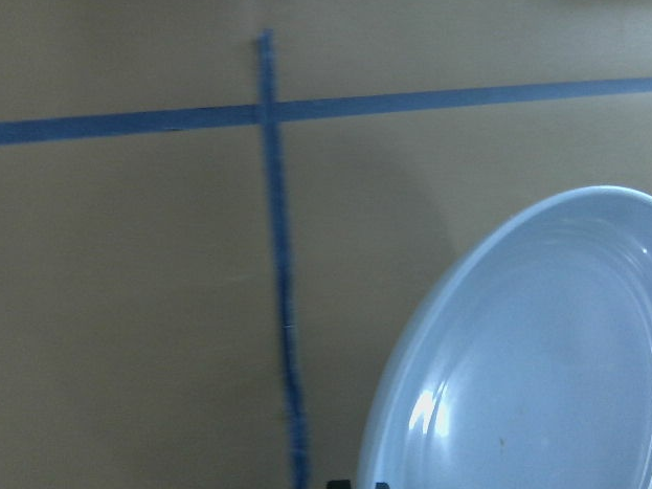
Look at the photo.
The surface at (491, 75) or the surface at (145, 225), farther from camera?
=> The surface at (491, 75), by depth.
